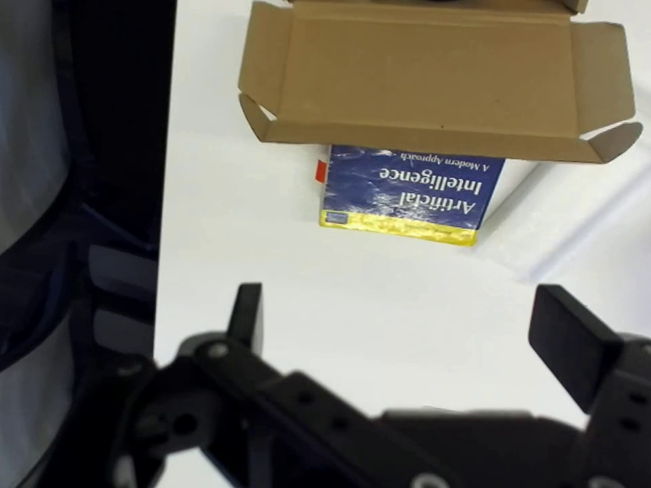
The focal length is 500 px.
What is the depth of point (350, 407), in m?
0.09
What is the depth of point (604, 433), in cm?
8.1
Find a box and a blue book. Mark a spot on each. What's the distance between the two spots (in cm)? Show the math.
Box: at (462, 76), depth ≈ 41.4 cm
Blue book: at (405, 194), depth ≈ 55.1 cm
Gap in the image plane ≈ 8.5 cm
Depth gap = 55.1 - 41.4 = 13.7 cm
Total distance = √(gap in the image plane² + depth gap²) = √(8.5² + 13.7²) = 16.1 cm
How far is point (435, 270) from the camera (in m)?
0.65
